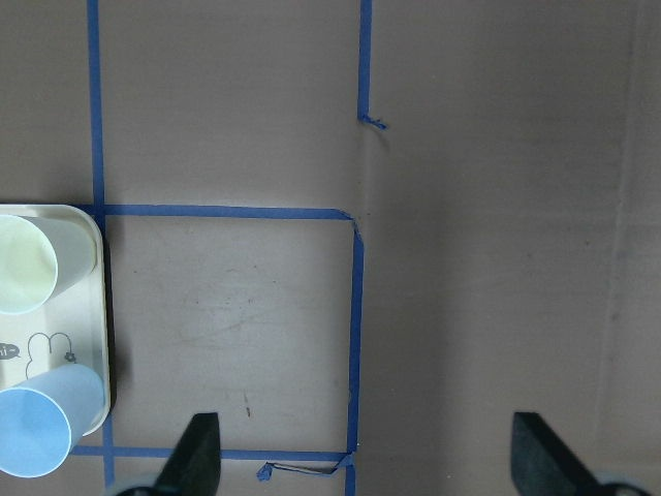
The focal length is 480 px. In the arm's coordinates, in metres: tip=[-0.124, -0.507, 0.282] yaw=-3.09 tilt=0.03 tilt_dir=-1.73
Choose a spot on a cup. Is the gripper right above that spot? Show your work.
Cup: at (39, 257)
Going straight down, the gripper lands at: (346, 285)
Offset right in the image ≈ -0.288 m
Offset up in the image ≈ 0.034 m
Image right, in the arm's axes = (cos(yaw), sin(yaw)) = (cos(-3.09), sin(-3.09)) = (-0.999, -0.052)
Image up, in the arm's axes = (-sin(yaw), cos(yaw)) = (0.052, -0.999)
Move = offset right × image right + offset up × image up = -0.288 × (-0.999, -0.052) + 0.034 × (0.052, -0.999) = (0.289, -0.019) m
Goal = tip + move = (-0.124, -0.507) + (0.289, -0.019) = (0.165, -0.526) m
Length of the move = √(0.289² + (-0.019)²) = 0.290 m
Lined up (within 0.02 m)? 0.290 ≥ 0.02, so no
